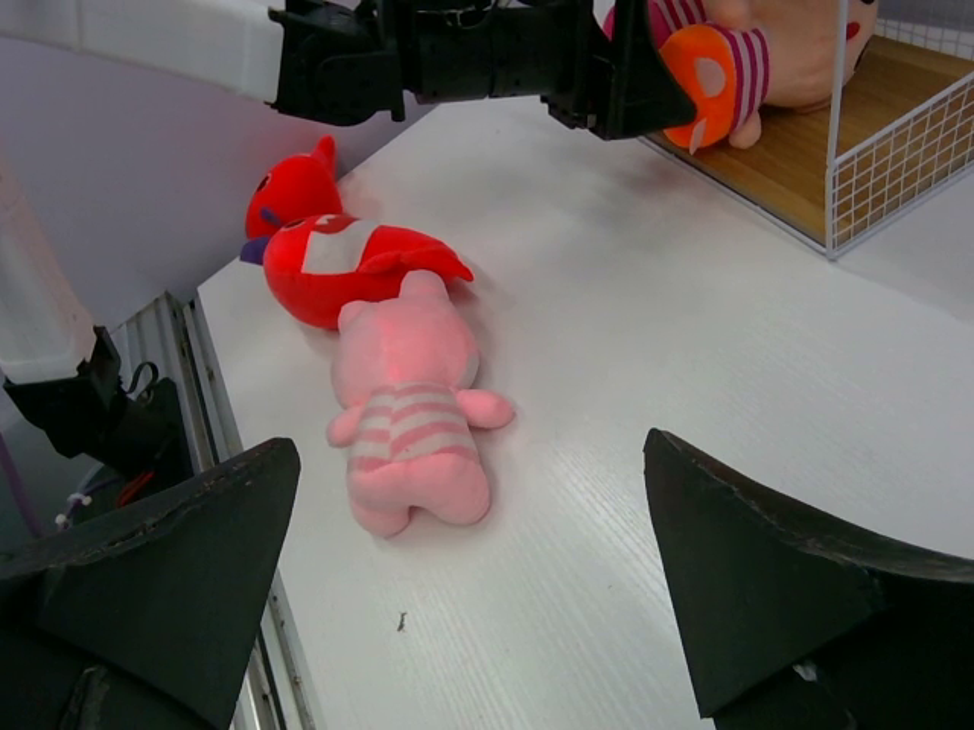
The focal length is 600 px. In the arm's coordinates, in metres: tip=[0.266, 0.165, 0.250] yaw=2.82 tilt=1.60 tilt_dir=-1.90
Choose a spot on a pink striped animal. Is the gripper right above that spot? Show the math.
Pink striped animal: pixel (408, 411)
Where the gripper would land: (646, 681)
Offset right in the picture ~ -0.112 m
Offset up in the picture ~ 0.155 m
Picture right, in the arm's axes = (cos(yaw), sin(yaw)) = (cos(2.82), sin(2.82)) = (-0.949, 0.316)
Picture up, in the arm's axes = (-sin(yaw), cos(yaw)) = (-0.316, -0.949)
Move = offset right * picture right + offset up * picture up = -0.112 * (-0.949, 0.316) + 0.155 * (-0.316, -0.949) = (0.057, -0.182) m
Goal = tip + move = (0.266, 0.165) + (0.057, -0.182) = (0.323, -0.017) m
Distance to move = sqrt(0.057**2 + (-0.182)**2) = 0.191 m
Lined up (within 0.02 m)? 0.191 >= 0.02, so no
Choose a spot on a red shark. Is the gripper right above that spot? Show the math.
Red shark: pixel (343, 259)
Where the gripper would land: (646, 681)
Offset right in the picture ~ -0.188 m
Offset up in the picture ~ 0.337 m
Picture right, in the arm's axes = (cos(yaw), sin(yaw)) = (cos(2.82), sin(2.82)) = (-0.949, 0.316)
Picture up, in the arm's axes = (-sin(yaw), cos(yaw)) = (-0.316, -0.949)
Move = offset right * picture right + offset up * picture up = -0.188 * (-0.949, 0.316) + 0.337 * (-0.316, -0.949) = (0.072, -0.379) m
Goal = tip + move = (0.266, 0.165) + (0.072, -0.379) = (0.338, -0.214) m
Distance to move = sqrt(0.072**2 + (-0.379)**2) = 0.386 m
Lined up (within 0.02 m)? 0.386 >= 0.02, so no
